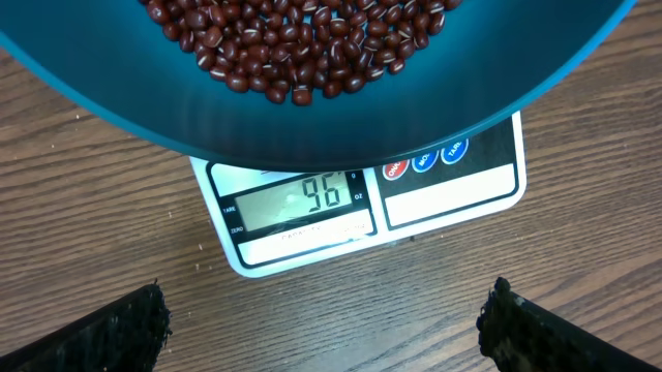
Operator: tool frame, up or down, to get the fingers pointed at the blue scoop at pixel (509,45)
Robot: up
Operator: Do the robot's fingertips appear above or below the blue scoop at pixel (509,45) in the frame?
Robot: Below.
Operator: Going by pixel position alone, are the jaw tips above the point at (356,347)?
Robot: Yep.
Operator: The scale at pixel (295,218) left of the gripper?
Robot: Yep.
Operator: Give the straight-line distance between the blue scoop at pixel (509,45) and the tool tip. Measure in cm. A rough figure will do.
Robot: 9
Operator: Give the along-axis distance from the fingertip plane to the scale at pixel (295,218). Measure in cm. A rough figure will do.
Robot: 7
